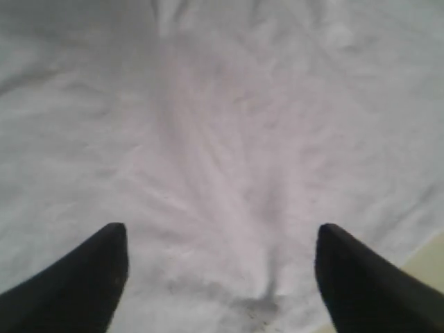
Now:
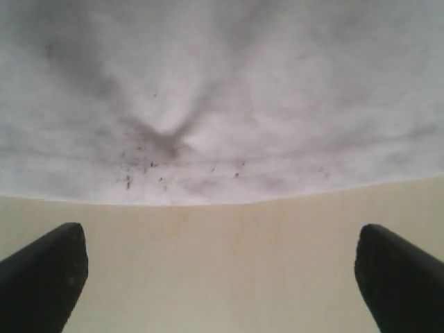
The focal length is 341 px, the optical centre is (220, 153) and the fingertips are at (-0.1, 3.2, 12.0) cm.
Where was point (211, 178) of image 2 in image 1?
[309, 309]
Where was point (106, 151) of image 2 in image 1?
[233, 331]
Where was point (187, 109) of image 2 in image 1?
[267, 273]
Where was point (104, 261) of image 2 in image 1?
out of view
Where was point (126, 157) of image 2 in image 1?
[246, 329]
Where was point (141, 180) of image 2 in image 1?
out of view
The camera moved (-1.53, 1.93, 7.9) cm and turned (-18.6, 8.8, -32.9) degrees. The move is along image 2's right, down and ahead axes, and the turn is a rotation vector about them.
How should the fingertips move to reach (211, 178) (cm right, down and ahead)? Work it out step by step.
Match in image 1: (309, 309)
Lens distortion: small, but there's too little parallax to triangulate reliably
Depth: about 15.8 cm
Right of the camera = (x - centre x) * depth / focal length = (211 - 220) * 15.8 / 341 = -0.4 cm
Down from the camera = (y - centre y) * depth / focal length = (178 - 153) * 15.8 / 341 = 1.2 cm
Offset = (right, down, depth) - fingertips = (-0.4, 1.2, 15.8) - (-0.1, 3.2, 12.0) = (-0.3, -2.0, 3.8) cm
Between the fingers? no
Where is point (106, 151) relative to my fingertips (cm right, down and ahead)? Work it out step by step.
Match in image 1: (233, 331)
Lens distortion: small, but there's too little parallax to triangulate reliably
Depth: about 15.2 cm
Right of the camera = (x - centre x) * depth / focal length = (106 - 220) * 15.2 / 341 = -5.1 cm
Down from the camera = (y - centre y) * depth / focal length = (151 - 153) * 15.2 / 341 = -0.1 cm
Offset = (right, down, depth) - fingertips = (-5.1, -0.1, 15.2) - (-0.1, 3.2, 12.0) = (-5.0, -3.3, 3.2) cm
Between the fingers? no
